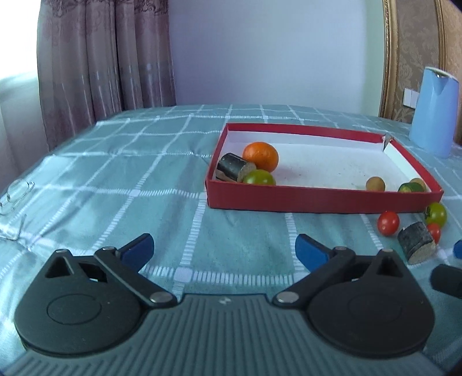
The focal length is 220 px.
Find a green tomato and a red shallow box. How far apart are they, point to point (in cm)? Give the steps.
Green tomato: pixel (257, 176), depth ~ 21.0 cm
Red shallow box: pixel (324, 169), depth ~ 27.9 cm
Gap across the image ~ 10.9 cm
Depth gap = 27.9 - 21.0 = 6.9 cm
Total distance = sqrt(gap across the image**2 + depth gap**2) = sqrt(10.9**2 + 6.9**2) = 12.9 cm
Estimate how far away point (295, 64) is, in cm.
95.2
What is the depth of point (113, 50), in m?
0.749
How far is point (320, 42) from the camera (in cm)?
84.1
